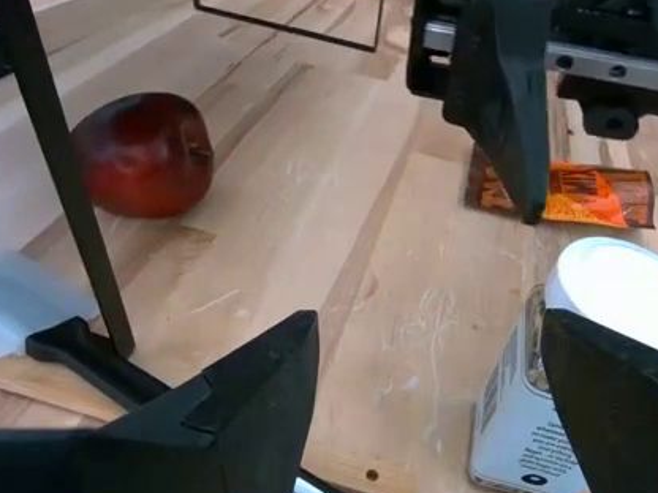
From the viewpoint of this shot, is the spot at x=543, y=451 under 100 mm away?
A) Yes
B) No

B

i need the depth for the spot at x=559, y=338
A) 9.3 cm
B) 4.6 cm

A

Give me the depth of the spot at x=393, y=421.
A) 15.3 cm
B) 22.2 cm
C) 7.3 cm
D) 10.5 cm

B

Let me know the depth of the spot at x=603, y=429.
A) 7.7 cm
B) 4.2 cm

A

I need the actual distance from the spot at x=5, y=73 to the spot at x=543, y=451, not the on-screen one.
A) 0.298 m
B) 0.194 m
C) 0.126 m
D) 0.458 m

D

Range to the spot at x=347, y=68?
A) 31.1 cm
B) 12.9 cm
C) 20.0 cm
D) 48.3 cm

D

